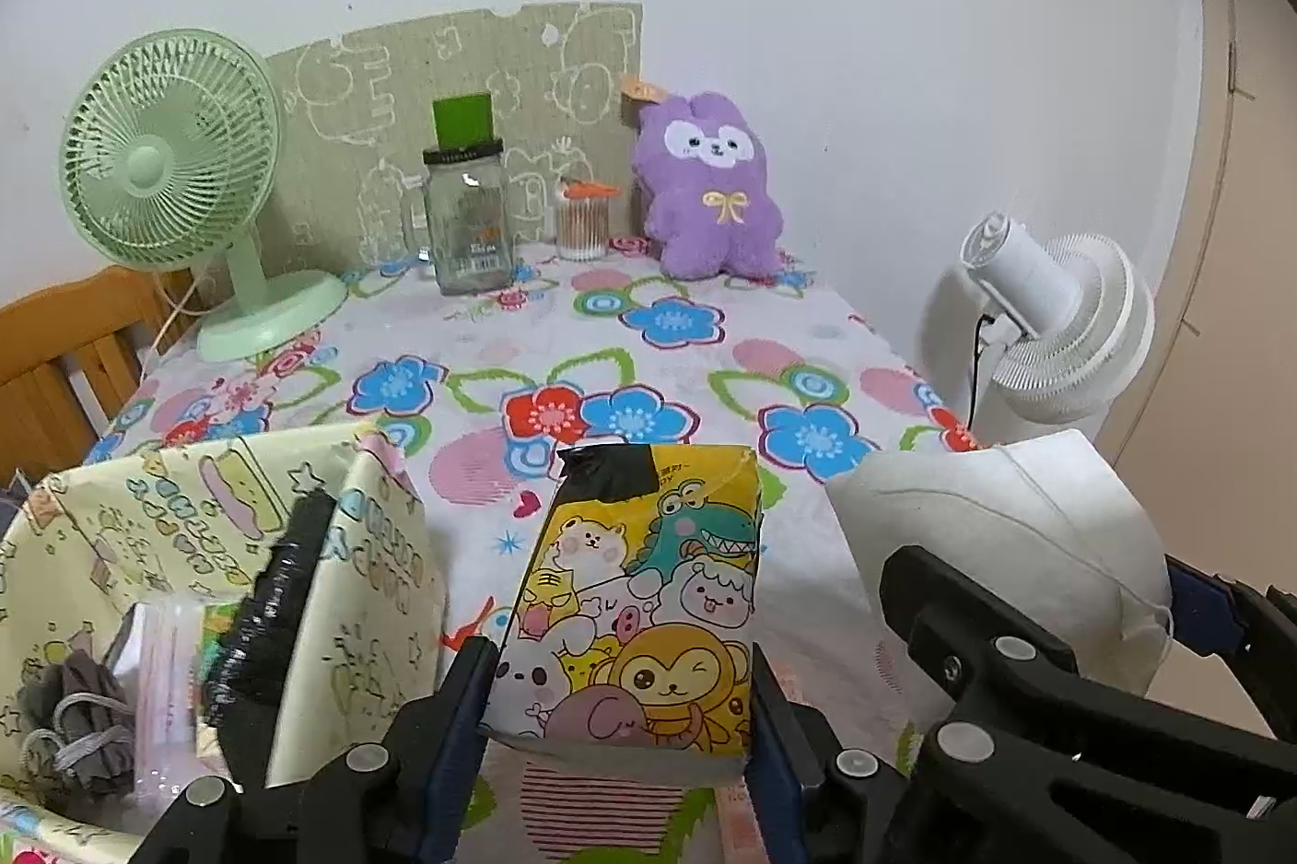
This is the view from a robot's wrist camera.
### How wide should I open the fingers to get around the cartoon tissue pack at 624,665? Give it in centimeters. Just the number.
4.6

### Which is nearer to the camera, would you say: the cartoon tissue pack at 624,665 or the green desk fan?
cartoon tissue pack

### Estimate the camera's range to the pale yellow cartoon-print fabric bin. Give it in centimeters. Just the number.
18.9

